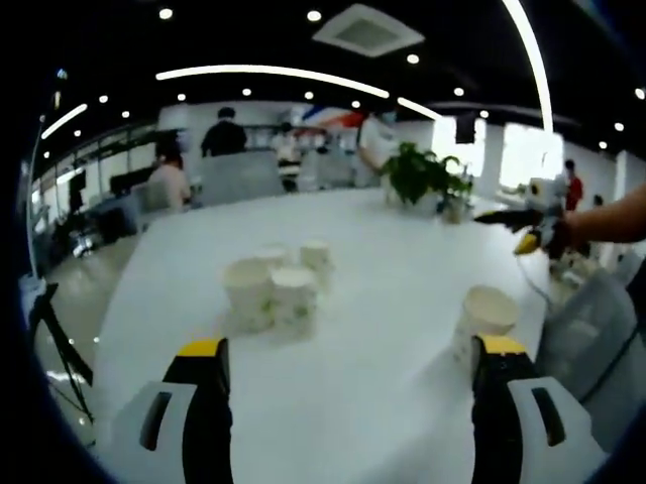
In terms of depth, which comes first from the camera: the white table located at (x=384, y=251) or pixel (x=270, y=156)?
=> The white table located at (x=384, y=251).
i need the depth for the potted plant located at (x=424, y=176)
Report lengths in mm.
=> About 747 mm.
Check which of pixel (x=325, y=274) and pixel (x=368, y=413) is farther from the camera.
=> Pixel (x=325, y=274).
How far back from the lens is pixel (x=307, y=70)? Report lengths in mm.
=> About 2939 mm.
